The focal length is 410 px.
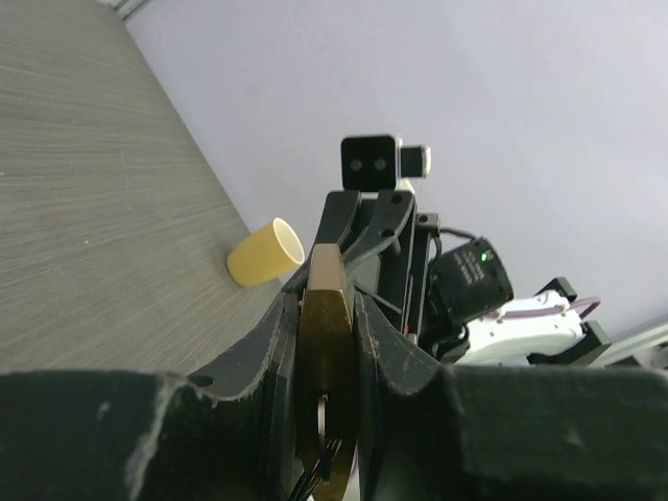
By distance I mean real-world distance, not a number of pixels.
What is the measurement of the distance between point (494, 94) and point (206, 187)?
0.523 meters

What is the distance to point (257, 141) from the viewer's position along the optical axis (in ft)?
2.550

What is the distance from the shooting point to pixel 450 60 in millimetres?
698

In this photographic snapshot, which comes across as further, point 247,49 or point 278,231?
point 247,49

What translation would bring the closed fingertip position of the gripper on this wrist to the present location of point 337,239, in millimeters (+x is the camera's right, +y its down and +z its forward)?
(5, -26, 83)

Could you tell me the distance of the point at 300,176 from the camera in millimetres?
779

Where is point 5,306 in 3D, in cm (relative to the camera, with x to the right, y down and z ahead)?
(-25.4, 4.1, 31.3)

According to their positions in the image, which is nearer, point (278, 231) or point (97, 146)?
point (97, 146)

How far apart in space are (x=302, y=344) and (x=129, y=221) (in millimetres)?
452

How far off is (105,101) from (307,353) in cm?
60.4

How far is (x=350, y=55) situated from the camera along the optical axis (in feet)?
2.367

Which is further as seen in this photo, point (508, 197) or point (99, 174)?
point (508, 197)

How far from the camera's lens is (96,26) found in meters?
0.649

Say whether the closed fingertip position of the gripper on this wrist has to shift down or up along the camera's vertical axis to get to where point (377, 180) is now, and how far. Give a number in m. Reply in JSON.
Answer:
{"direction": "up", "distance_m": 0.070}

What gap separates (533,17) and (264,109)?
0.484 m

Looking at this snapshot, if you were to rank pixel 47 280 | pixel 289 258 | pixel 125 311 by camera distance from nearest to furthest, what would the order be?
1. pixel 47 280
2. pixel 125 311
3. pixel 289 258

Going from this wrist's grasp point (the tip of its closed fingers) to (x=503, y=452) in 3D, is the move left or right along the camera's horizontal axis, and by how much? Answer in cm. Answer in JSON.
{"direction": "right", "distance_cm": 1.7}

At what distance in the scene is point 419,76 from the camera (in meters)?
0.711

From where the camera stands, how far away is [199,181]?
701 millimetres

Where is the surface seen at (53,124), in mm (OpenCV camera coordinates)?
(-316, -144, 455)

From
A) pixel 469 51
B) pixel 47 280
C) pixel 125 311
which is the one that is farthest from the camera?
pixel 469 51

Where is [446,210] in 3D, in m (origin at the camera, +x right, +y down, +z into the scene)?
(0.204, -0.078, 0.751)

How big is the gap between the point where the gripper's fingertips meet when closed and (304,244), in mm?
657

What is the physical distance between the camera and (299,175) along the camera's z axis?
2.555 feet

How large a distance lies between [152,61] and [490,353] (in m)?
0.779

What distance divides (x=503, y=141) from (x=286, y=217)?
418mm

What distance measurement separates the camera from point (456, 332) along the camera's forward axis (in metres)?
0.338
